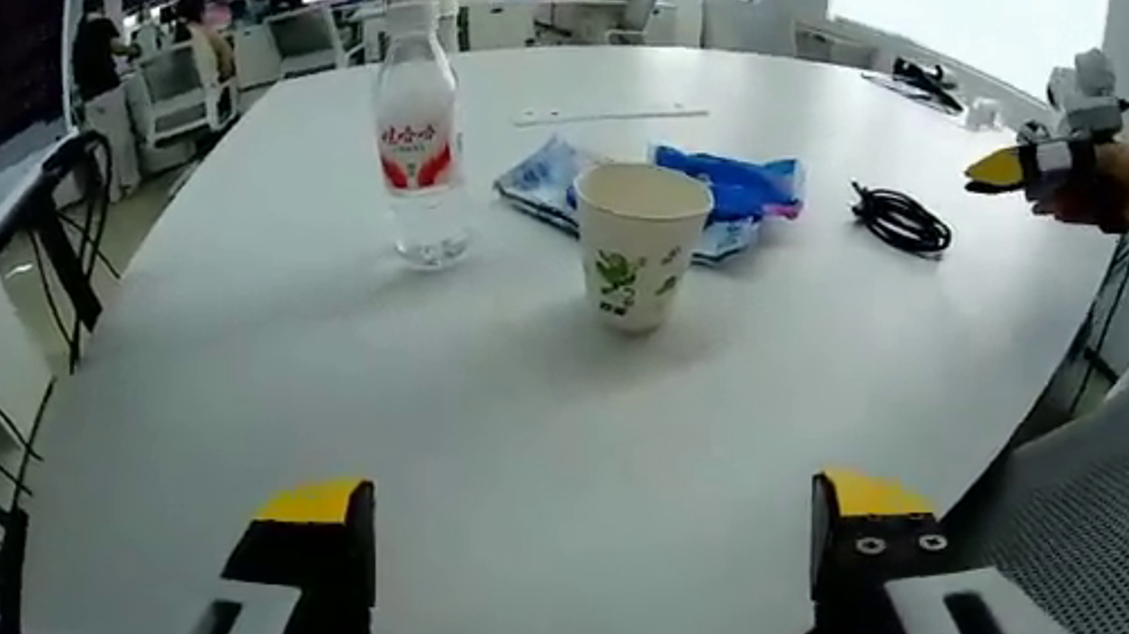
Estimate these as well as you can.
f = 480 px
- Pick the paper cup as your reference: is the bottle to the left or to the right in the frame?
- left
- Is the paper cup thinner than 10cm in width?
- yes
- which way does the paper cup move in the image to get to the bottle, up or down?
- up
